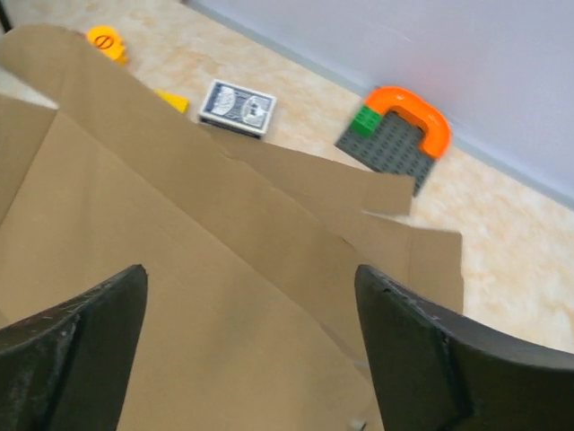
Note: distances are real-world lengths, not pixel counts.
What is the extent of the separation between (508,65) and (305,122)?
0.837ft

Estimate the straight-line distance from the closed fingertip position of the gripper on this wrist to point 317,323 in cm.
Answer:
13.3

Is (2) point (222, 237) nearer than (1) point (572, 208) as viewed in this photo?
Yes

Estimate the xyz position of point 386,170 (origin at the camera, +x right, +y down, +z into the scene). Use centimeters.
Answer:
(13.1, -6.0, 52.7)

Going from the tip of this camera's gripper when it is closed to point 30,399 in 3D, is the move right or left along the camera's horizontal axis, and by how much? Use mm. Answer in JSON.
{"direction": "left", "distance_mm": 34}

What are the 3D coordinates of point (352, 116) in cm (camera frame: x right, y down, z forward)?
(9.3, -14.2, 56.4)

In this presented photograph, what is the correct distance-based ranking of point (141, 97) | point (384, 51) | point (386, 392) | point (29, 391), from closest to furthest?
point (29, 391) → point (386, 392) → point (141, 97) → point (384, 51)

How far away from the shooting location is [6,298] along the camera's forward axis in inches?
12.33

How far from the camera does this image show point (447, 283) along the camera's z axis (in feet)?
1.512

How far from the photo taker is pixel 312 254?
0.854 feet

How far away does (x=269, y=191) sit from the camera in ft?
0.835

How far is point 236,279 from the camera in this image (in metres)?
0.268

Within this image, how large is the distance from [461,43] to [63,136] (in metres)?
0.461

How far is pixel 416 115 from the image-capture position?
54.7 centimetres

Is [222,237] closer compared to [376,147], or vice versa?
[222,237]

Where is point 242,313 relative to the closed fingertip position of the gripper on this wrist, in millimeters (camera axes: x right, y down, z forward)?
(-17, 47, 120)

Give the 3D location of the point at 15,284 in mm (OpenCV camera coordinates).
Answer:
(-229, 58, 310)

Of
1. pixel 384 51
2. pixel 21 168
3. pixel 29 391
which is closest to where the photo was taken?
pixel 29 391

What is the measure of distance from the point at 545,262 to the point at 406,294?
0.519 m

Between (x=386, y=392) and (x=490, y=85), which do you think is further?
(x=490, y=85)

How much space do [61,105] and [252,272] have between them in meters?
0.190

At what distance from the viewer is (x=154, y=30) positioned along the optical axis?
1.826 ft

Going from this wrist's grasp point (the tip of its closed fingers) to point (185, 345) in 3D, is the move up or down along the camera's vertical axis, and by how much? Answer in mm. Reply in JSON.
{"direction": "down", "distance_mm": 71}

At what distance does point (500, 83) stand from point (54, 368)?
573mm

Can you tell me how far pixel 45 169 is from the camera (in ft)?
0.953

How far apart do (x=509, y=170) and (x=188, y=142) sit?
51.6 centimetres

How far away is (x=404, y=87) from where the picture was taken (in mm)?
576
